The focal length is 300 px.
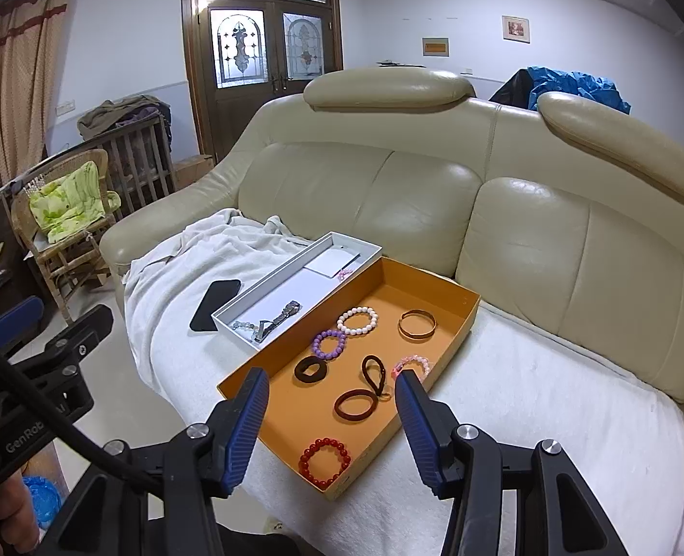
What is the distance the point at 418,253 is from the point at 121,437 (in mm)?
1023

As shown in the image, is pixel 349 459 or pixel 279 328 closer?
pixel 349 459

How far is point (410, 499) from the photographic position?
10.30 inches

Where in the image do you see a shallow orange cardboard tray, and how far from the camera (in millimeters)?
[462, 330], 392 millimeters

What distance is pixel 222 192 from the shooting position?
0.92m

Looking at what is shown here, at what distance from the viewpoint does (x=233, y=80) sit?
242.6cm

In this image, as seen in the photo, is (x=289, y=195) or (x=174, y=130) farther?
(x=174, y=130)

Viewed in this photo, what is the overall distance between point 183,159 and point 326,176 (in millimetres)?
2281

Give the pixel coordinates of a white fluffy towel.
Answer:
(494, 405)

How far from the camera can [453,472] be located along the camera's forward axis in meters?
0.07

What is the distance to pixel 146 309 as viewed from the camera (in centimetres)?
55.9

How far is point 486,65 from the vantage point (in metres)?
2.67

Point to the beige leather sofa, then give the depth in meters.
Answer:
[421,187], 0.623 meters

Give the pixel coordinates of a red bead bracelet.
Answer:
(324, 455)

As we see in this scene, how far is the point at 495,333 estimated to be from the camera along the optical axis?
45.7 centimetres

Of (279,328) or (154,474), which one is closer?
(154,474)

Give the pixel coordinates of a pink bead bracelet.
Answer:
[414, 363]

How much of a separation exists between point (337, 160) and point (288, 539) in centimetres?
89.3

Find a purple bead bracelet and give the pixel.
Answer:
[329, 344]

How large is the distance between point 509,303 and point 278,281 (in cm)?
44.8

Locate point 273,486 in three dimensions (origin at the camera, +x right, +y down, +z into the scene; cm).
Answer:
(-8.3, 26.0, 29.8)

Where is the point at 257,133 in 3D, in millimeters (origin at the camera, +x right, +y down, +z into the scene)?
(-318, -564, 1024)

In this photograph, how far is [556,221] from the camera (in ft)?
1.47
